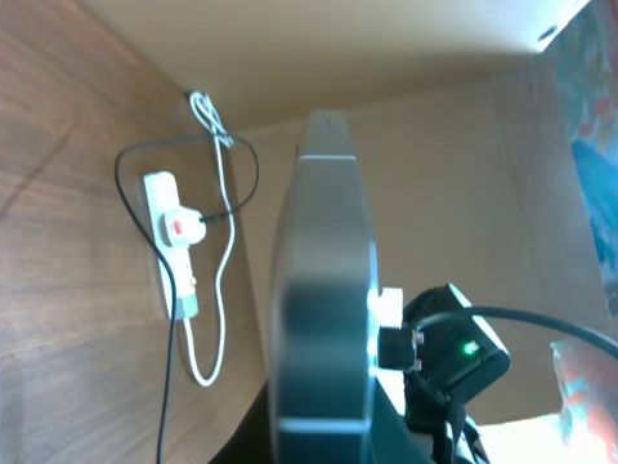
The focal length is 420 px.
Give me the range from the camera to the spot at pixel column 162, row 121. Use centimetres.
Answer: About 65.9 centimetres
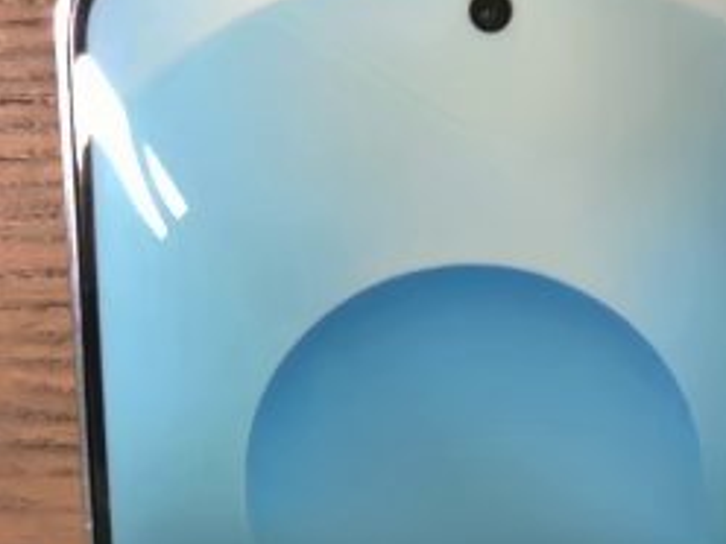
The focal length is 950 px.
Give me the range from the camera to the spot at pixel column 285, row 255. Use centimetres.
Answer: About 7.7 centimetres
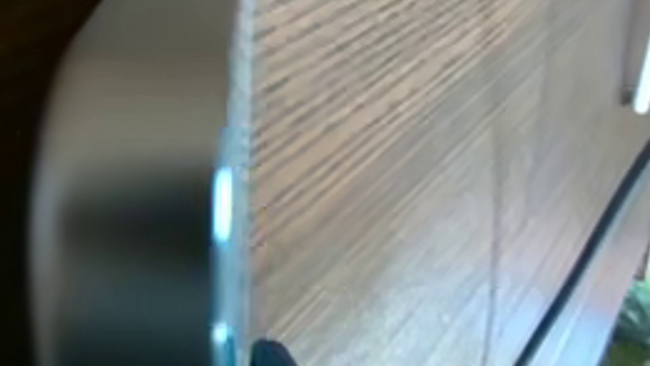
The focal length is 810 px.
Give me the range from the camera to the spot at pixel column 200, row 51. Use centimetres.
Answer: About 5.4 centimetres
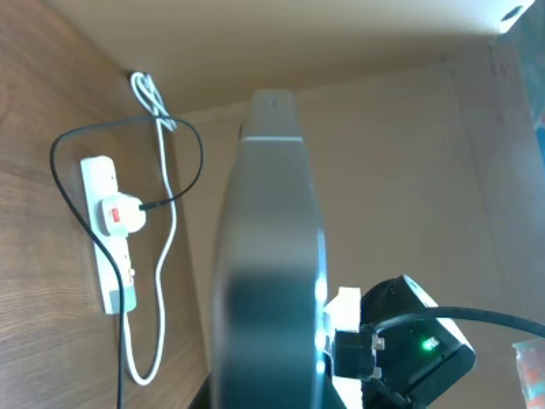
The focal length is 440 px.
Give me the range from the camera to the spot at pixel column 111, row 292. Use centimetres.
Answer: About 55.4 centimetres
